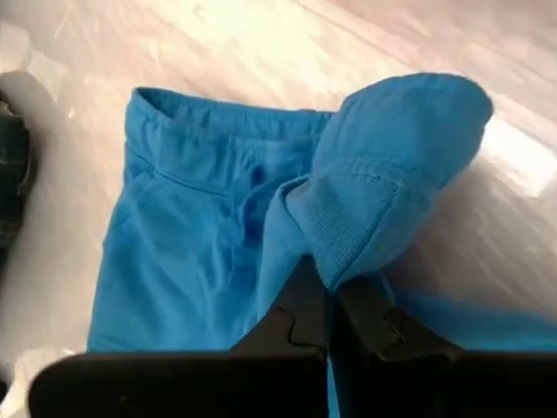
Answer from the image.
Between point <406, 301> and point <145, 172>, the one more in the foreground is point <406, 301>.
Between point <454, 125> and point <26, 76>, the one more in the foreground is point <454, 125>.
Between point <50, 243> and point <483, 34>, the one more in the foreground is point <483, 34>.
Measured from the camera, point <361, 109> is 123 millimetres away.
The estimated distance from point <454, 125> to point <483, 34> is 76 millimetres.
